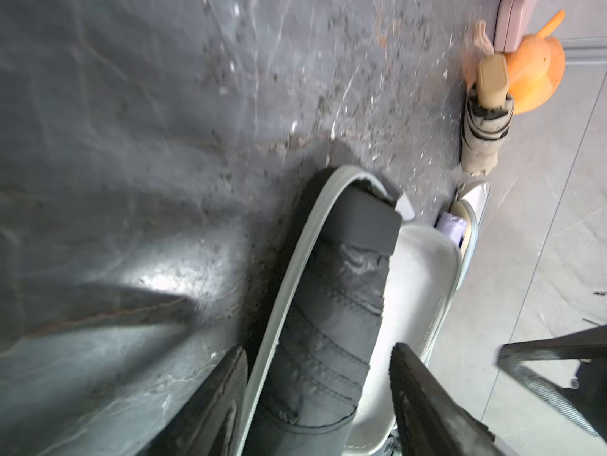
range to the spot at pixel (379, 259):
13 centimetres
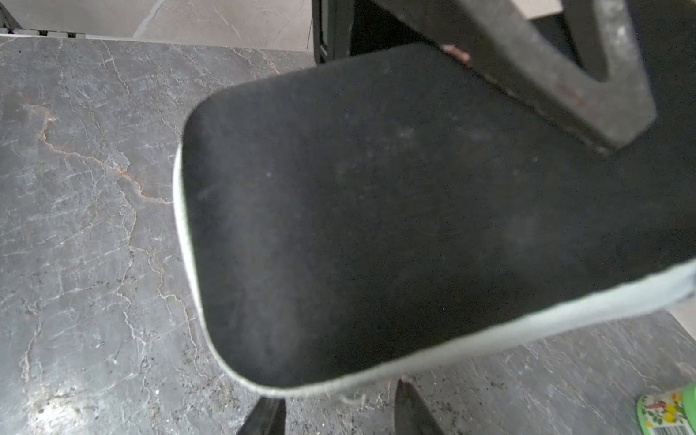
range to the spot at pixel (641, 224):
7 centimetres
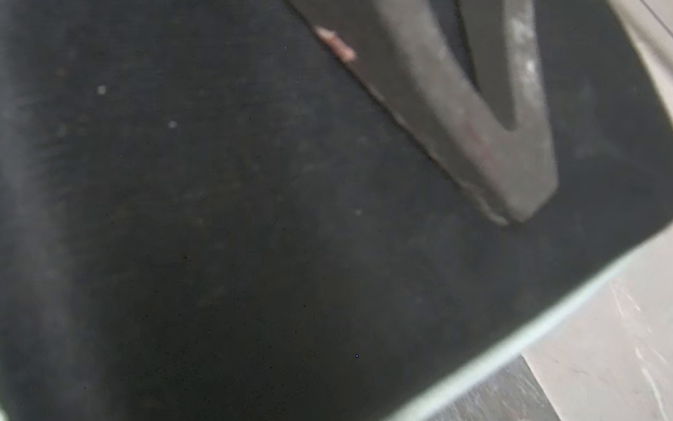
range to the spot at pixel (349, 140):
9 centimetres
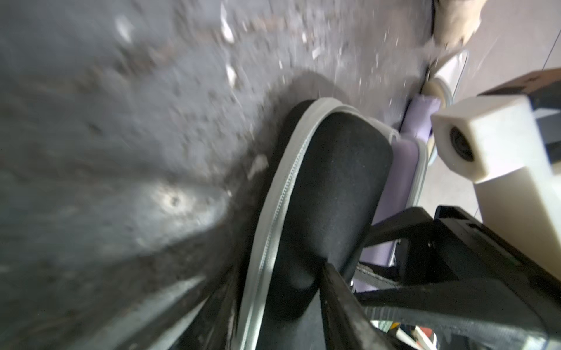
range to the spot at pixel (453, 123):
10 centimetres
